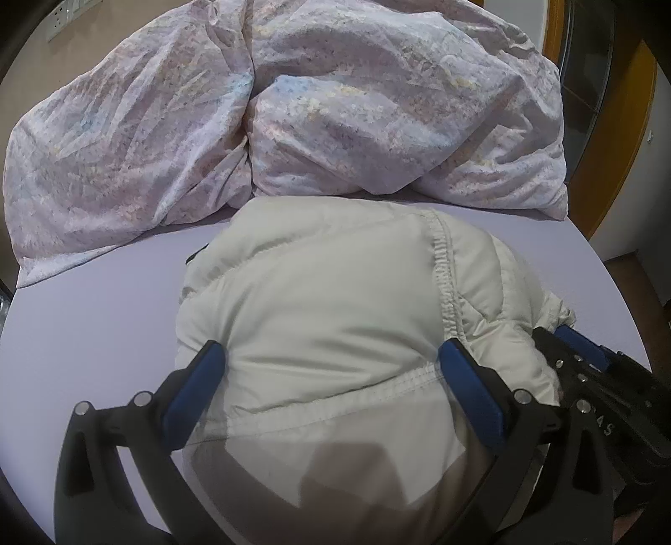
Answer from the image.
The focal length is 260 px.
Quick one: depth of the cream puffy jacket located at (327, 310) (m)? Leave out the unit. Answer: 0.105
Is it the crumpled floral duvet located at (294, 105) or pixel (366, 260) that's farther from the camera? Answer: crumpled floral duvet located at (294, 105)
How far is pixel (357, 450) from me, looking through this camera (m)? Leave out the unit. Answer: 0.086
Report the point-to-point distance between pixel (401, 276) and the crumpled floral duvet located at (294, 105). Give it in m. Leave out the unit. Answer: 0.240
